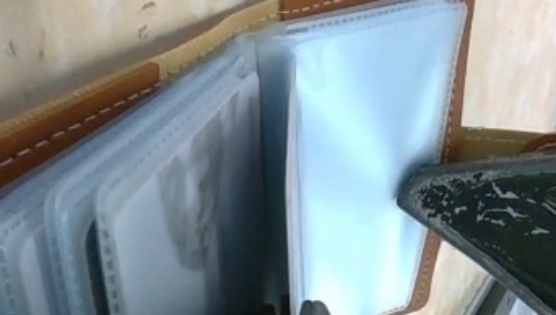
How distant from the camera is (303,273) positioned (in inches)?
6.24

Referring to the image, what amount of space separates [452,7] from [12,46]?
0.116 m

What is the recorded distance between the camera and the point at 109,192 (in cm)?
8.5

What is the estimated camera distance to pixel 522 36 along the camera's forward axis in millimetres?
373

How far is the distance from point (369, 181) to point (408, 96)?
23mm

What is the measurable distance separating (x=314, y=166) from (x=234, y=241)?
0.121 ft

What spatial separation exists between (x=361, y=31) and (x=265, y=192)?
4.3 cm

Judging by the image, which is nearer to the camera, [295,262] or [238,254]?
[238,254]

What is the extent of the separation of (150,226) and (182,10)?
0.144 ft

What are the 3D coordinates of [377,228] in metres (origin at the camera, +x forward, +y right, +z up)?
(0.189, 0.027, -0.019)

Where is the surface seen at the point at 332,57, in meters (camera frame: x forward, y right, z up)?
(0.149, 0.011, 0.021)

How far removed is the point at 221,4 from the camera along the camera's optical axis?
13.3 cm

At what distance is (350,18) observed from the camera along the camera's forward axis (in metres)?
0.152

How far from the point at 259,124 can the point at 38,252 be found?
0.064 meters

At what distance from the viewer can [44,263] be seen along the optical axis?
0.079 m

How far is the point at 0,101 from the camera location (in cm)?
9.3

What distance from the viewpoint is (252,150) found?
13.1cm

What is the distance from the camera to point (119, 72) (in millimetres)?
109

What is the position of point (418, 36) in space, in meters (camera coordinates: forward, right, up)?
(0.172, 0.034, 0.029)

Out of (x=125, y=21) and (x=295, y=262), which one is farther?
(x=295, y=262)
